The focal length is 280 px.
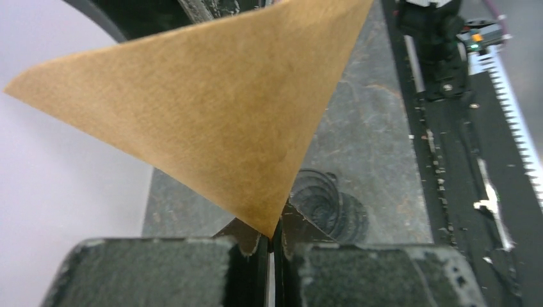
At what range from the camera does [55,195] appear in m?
0.61

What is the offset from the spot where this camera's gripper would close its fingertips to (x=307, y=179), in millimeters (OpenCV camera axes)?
(46, 17, 242)

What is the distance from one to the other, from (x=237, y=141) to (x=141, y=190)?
0.83 metres

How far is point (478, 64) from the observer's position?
47.8cm

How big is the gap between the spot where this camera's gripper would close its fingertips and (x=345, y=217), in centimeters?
26.4

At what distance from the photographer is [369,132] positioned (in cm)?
53.8

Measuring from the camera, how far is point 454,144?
45.5 centimetres

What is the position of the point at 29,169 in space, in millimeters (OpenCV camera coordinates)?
(-522, 32, 580)

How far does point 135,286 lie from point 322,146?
561 mm

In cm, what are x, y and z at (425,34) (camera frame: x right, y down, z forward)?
(23.5, -18.9, 43.0)

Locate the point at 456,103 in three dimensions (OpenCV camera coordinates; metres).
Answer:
(0.312, -0.087, 0.473)

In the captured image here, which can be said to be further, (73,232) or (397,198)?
(73,232)

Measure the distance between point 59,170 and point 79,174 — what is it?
0.138 feet

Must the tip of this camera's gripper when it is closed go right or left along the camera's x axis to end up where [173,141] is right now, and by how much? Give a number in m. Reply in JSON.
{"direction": "left", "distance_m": 0.020}

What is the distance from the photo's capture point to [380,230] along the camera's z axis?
46.7cm

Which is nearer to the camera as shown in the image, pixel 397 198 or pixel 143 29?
pixel 143 29

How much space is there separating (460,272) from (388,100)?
56.1cm

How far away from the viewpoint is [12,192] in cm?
55.1

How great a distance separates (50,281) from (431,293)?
77.6 centimetres

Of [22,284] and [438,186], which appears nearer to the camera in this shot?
[438,186]

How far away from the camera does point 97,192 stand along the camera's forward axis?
69.0cm

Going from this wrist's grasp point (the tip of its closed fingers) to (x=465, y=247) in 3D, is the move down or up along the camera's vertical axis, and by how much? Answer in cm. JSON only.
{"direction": "down", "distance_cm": 11.9}

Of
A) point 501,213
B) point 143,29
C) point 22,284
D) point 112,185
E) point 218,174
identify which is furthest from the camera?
point 112,185

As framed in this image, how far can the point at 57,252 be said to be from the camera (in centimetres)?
59.6

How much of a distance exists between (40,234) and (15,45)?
0.41 meters

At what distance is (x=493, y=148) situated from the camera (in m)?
0.42

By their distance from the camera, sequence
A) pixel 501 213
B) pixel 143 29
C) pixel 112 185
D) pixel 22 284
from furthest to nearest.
pixel 112 185 → pixel 22 284 → pixel 501 213 → pixel 143 29
